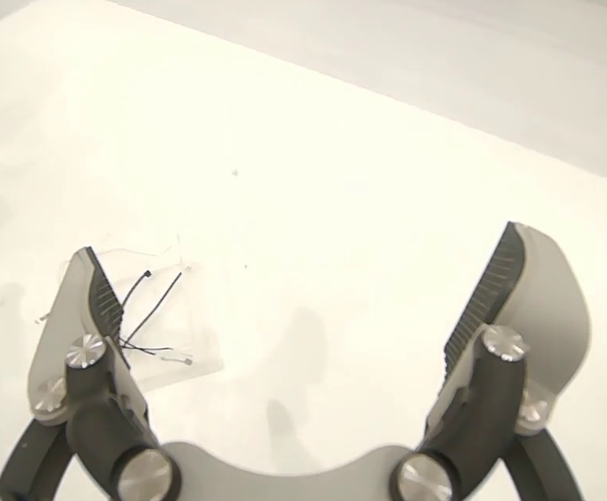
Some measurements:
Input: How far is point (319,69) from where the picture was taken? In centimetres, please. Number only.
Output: 157.0
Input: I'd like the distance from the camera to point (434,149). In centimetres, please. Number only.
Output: 38.1
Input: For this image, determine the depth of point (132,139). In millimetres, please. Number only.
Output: 393
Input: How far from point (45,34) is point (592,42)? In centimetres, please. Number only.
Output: 212.6
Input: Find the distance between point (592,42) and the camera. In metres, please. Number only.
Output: 1.636
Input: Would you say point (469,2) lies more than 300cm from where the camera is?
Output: no
